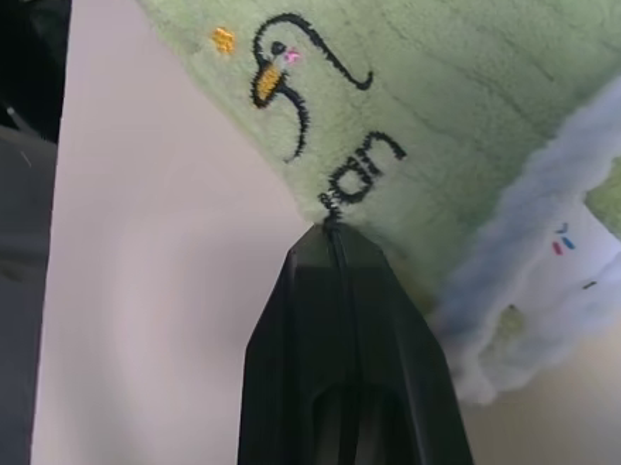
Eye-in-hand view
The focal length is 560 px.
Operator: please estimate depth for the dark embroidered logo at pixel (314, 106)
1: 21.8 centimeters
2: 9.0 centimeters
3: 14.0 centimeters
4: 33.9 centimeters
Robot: 3
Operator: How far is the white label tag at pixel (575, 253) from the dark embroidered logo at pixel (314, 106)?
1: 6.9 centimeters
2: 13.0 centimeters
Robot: 1
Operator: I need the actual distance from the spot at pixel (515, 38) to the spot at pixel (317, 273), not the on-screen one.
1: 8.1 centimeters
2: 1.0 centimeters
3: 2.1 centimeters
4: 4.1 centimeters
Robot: 1
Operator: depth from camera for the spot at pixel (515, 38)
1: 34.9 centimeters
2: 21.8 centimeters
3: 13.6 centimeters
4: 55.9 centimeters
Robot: 3
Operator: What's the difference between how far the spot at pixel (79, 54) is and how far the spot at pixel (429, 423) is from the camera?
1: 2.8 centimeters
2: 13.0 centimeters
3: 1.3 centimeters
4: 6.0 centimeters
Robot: 2
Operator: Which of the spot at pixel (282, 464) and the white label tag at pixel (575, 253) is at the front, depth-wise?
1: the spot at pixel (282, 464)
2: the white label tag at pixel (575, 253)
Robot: 1
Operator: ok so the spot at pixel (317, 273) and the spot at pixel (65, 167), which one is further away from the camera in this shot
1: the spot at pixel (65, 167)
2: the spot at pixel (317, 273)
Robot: 1
